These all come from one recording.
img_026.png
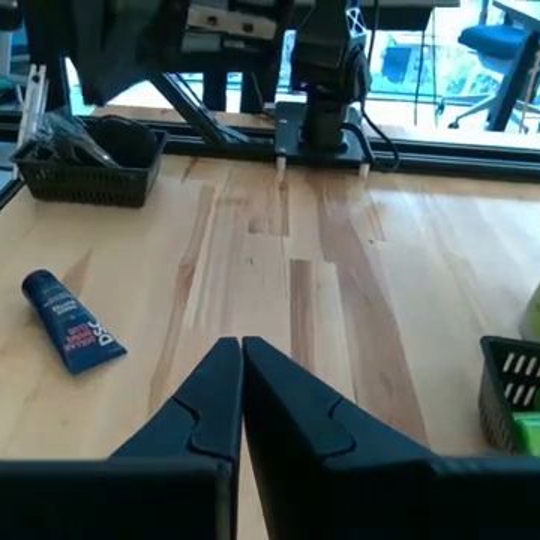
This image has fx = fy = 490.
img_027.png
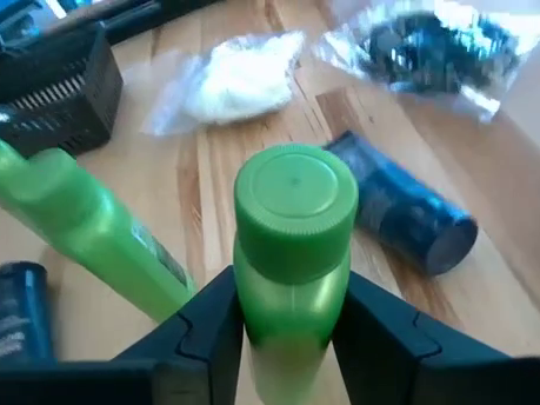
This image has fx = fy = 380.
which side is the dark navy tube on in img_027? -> right
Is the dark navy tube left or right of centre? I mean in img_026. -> left
